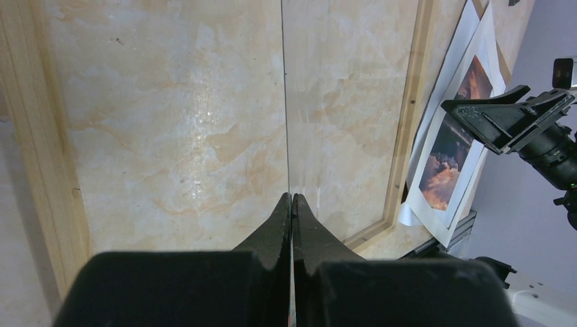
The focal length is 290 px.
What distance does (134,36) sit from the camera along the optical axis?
17.1 centimetres

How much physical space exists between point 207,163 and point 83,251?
0.10 metres

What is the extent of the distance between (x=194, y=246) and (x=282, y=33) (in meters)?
0.19

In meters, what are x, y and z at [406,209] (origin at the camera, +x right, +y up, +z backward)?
(0.189, -0.077, -0.489)

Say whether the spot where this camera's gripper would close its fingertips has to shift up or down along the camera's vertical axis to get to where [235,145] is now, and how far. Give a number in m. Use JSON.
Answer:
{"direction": "up", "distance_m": 0.034}

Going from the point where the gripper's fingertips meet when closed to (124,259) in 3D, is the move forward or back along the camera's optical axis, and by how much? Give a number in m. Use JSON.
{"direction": "back", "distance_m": 0.116}

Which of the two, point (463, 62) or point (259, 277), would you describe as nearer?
point (259, 277)

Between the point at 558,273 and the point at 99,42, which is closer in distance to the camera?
the point at 99,42

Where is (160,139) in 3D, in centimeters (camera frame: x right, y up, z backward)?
(-9.0, 1.6, -19.9)

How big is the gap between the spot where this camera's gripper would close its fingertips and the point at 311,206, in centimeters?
18.6

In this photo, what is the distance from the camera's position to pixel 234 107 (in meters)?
0.23

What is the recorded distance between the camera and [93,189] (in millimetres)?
180

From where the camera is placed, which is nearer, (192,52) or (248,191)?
(192,52)

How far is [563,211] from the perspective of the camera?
72.5 centimetres

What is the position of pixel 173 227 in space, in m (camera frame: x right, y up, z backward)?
(-0.091, -0.049, -0.224)

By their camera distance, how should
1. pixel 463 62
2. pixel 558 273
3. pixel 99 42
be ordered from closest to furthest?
pixel 99 42, pixel 463 62, pixel 558 273

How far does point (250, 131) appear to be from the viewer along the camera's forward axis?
0.808 ft

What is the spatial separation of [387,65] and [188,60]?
24.5 centimetres

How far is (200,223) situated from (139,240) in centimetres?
4.6

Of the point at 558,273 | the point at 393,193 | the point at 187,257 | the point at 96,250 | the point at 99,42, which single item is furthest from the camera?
the point at 558,273

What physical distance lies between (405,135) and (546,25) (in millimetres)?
619

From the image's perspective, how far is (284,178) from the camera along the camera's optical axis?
0.950 ft

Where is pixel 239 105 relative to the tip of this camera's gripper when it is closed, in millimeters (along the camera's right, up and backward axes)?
(-43, 65, -83)

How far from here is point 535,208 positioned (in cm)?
76.4

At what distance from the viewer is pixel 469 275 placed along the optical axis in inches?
1.26

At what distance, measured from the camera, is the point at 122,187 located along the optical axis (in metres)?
0.19

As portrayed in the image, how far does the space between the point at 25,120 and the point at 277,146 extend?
0.571ft
